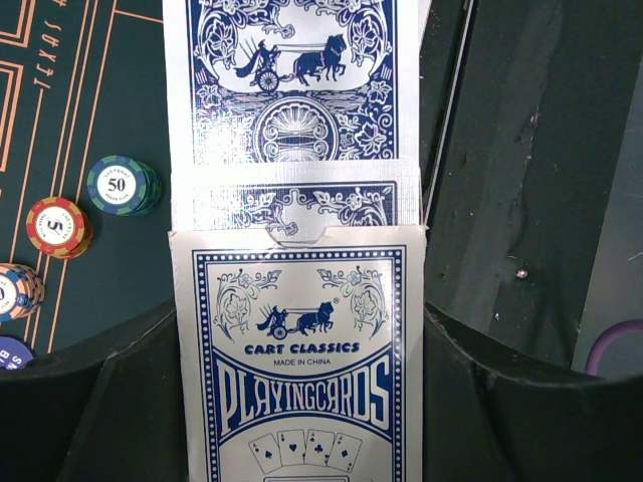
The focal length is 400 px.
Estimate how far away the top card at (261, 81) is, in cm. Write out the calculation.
True span ≈ 6.2 cm
Edges: (169, 81), (418, 81)
Span in the image = 418 - 169 = 249 px
Distance = focal length * true span / span in the image = 400 * 6.2 / 249 = 10.0 cm
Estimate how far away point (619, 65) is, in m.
0.300
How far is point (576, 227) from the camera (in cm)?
30.4
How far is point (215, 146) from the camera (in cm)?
9.9
